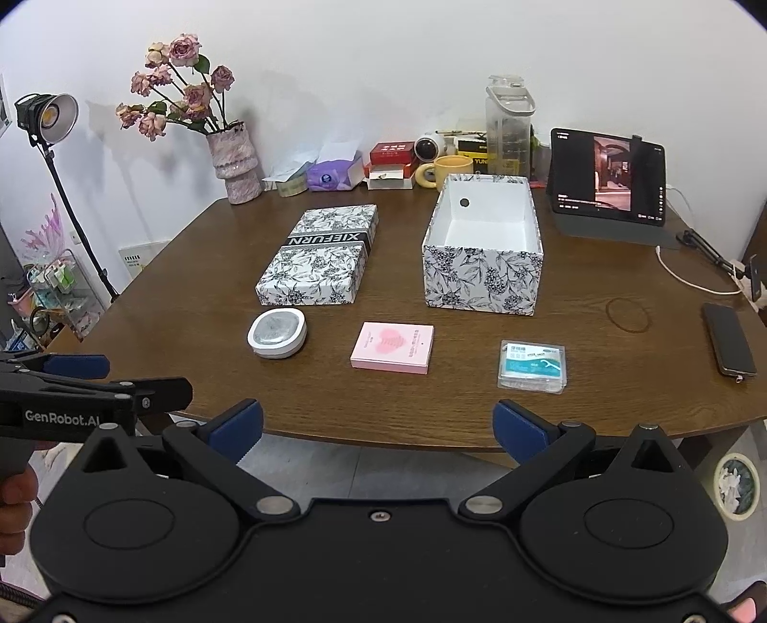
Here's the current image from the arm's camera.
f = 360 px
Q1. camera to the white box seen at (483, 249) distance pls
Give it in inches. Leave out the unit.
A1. 16.1

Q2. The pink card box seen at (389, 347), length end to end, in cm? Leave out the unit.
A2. 9.3

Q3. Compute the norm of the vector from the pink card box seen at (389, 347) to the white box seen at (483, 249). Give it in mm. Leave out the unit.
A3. 165

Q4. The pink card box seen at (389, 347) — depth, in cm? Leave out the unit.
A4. 43.5

